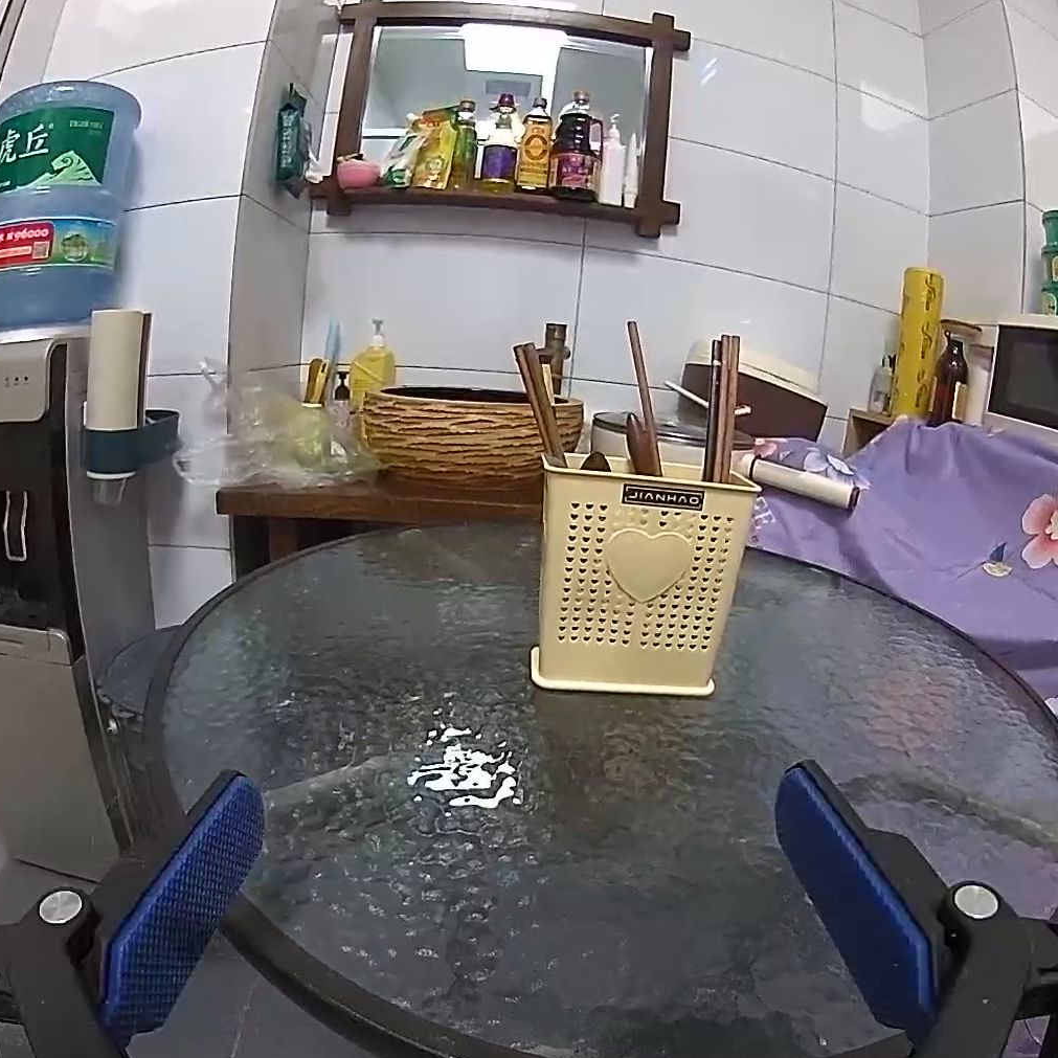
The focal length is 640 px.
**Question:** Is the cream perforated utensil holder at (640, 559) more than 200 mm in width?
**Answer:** Nope

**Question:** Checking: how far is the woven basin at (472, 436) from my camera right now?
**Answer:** About 948 mm

